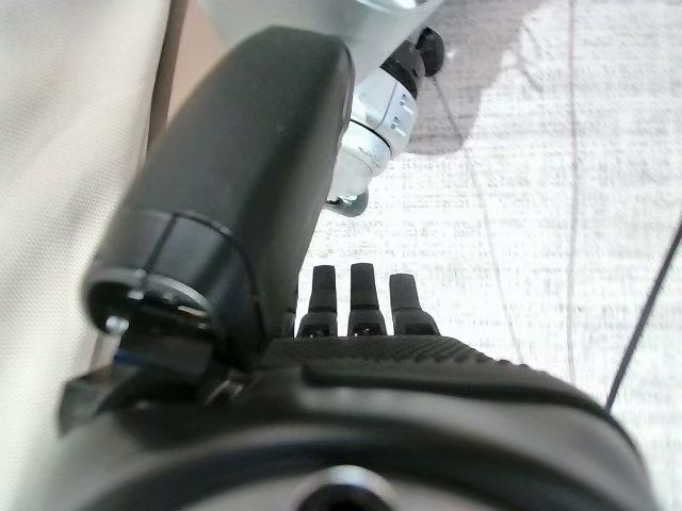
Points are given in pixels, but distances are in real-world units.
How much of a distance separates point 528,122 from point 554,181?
0.377ft

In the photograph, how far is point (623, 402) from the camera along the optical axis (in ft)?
1.793

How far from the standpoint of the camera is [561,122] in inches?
22.48

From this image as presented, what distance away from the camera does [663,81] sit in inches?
21.41

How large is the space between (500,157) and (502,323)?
298mm

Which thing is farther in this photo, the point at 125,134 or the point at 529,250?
the point at 529,250

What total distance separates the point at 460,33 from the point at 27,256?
736mm

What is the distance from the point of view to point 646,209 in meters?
0.549

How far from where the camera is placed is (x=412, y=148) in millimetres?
604

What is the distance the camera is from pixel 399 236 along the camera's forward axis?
60.0 cm

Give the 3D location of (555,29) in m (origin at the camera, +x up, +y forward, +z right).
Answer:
(0.403, 0.574, 0.431)

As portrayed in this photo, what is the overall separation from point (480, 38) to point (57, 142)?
68.1 cm

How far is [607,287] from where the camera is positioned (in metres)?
0.556

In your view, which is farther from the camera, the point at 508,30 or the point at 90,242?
the point at 508,30

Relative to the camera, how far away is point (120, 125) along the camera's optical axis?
36.3 centimetres

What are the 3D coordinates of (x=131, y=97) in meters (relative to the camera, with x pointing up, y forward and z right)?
(0.180, 0.373, -0.212)

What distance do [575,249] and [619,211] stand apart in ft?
0.321

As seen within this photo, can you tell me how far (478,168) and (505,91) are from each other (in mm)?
148

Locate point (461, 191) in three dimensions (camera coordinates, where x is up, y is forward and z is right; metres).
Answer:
(0.115, 0.590, 0.267)

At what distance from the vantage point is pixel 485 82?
59.0 cm

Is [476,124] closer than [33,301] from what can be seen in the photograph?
No
